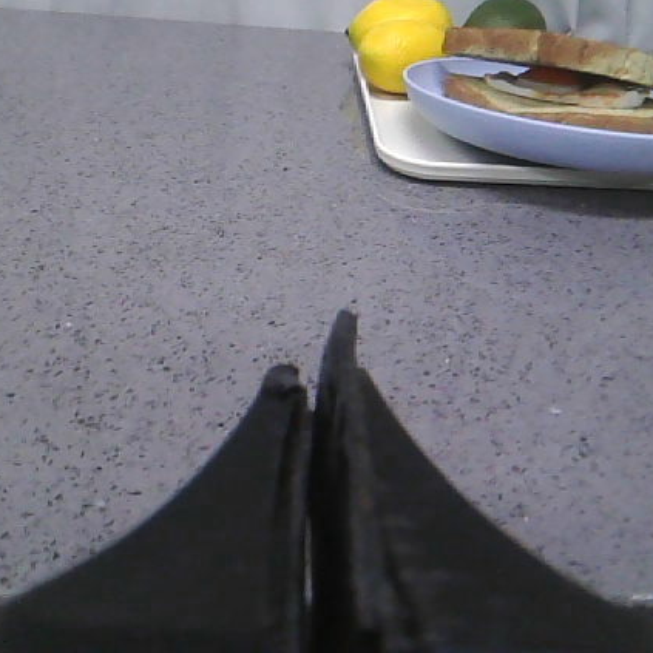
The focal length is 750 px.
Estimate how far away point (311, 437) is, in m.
0.11
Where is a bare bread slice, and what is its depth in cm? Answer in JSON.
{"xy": [500, 43], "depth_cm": 47.6}
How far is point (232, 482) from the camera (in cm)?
8.1
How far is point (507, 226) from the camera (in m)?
0.41
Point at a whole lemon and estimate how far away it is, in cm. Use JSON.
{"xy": [394, 43], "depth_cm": 56.2}
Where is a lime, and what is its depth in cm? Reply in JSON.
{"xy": [507, 11], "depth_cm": 61.4}
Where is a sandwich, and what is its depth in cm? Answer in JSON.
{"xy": [587, 82], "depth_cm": 50.3}
